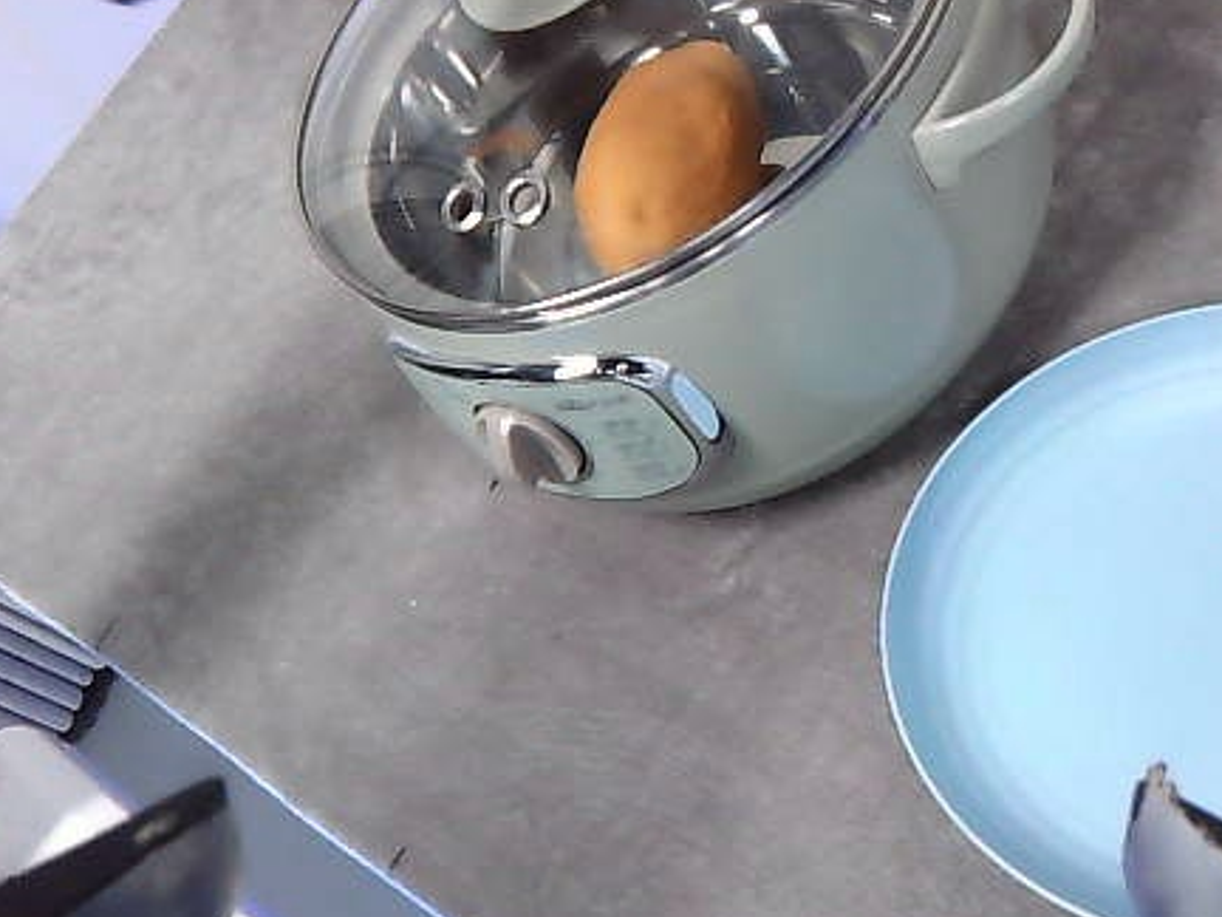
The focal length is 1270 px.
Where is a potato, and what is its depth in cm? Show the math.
Pixel: (668, 162)
Edges: (576, 197), (760, 105)
Size in pixels = √((760 − 576)² + (197 − 105)²) = 206 px
Actual size ≈ 7.3 cm
Distance = focal length × actual size ÷ size in pixels = 1270 × 7.3 ÷ 206 = 45.0 cm
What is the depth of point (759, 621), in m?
0.454
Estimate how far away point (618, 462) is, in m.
0.413
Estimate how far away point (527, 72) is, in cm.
50.0
